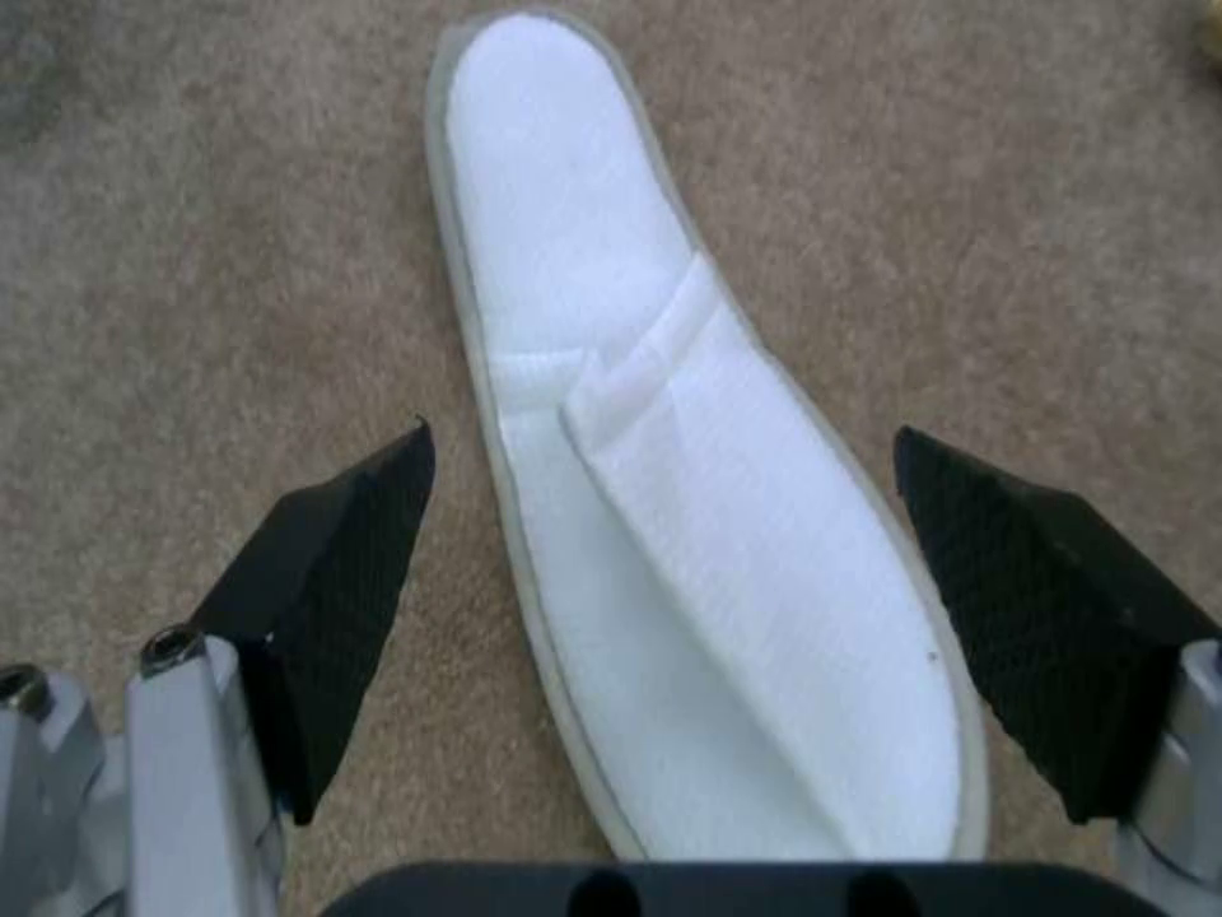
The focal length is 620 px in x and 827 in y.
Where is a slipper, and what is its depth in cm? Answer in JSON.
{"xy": [662, 549], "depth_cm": 16.4}
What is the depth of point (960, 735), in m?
0.155
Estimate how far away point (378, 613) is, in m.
0.100
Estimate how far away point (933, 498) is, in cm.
11.3
